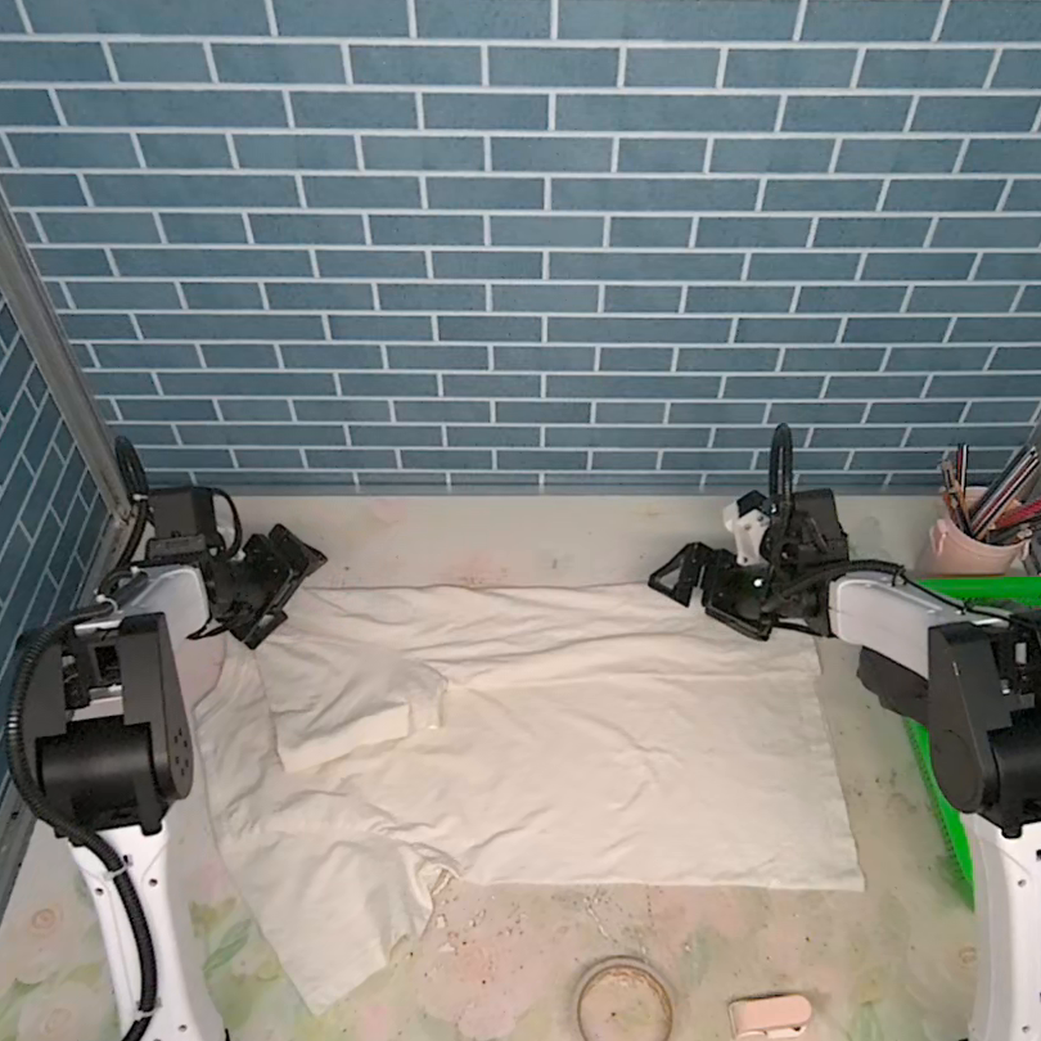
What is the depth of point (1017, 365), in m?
1.133
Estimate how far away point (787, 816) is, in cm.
94.3
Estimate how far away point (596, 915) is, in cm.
88.3
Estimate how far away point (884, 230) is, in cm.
99.1
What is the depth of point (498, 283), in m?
1.032
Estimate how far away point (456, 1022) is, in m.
0.825
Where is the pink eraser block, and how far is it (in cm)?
(752, 1015), 80.8 cm
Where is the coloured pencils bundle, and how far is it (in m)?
(1006, 503), 1.071 m
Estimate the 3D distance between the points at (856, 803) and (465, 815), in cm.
39.5
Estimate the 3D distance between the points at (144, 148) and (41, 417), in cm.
34.0
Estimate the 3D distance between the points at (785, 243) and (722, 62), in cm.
20.6
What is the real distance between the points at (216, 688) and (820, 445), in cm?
79.4
